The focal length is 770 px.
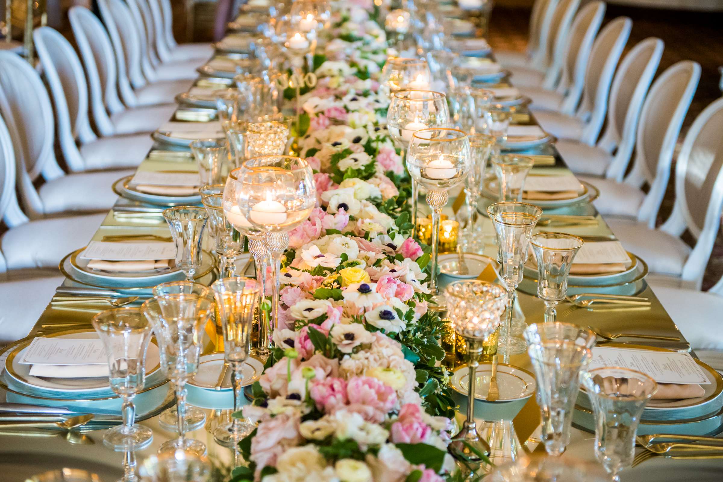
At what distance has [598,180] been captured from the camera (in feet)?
11.1

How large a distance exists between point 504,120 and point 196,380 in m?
1.44

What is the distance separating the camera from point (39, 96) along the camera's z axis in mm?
3098

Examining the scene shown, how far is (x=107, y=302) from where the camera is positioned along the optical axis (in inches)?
68.6

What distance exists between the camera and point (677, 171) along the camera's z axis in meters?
2.93

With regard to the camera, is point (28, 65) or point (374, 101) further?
point (28, 65)

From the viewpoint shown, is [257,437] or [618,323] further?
[618,323]

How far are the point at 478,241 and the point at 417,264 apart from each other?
661 mm

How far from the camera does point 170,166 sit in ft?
8.68

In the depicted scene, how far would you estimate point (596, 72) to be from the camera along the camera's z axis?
4246 mm

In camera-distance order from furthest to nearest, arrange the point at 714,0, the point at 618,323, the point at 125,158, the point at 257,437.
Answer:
the point at 714,0, the point at 125,158, the point at 618,323, the point at 257,437

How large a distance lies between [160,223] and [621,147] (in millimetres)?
2341

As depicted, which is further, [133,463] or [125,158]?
[125,158]

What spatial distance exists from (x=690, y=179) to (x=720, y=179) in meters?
0.32

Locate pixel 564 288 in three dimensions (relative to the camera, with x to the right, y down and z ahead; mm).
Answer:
(389, 92, 1486)

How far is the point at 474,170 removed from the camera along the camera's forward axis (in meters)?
1.99

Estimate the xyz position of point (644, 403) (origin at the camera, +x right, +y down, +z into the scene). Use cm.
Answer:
(38, 22, 104)

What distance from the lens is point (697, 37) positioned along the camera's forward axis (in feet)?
32.3

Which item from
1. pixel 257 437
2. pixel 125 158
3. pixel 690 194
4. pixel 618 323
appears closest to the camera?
pixel 257 437

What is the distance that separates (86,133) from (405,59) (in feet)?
6.66

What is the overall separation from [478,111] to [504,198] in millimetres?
495

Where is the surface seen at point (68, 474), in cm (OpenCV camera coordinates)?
(-44, 35, 118)

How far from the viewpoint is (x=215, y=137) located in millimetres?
2906
